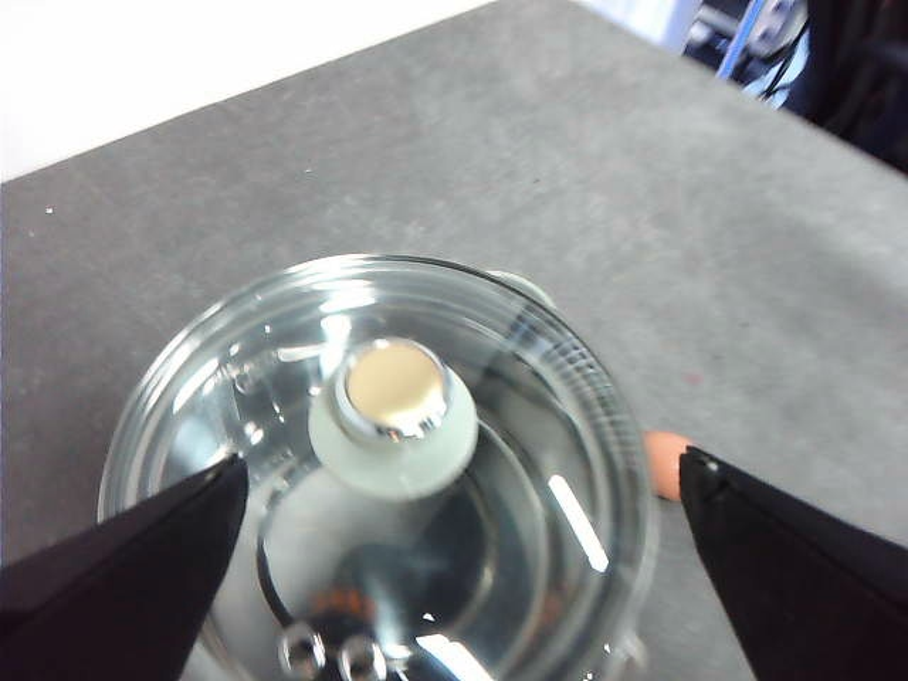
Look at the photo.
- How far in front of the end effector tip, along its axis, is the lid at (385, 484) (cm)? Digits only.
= 10.9
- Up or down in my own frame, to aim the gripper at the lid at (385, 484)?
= down
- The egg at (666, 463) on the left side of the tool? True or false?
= False.
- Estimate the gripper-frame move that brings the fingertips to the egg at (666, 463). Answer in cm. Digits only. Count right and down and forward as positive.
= [13.8, 16.2, 27.0]
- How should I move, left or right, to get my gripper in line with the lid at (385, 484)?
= left
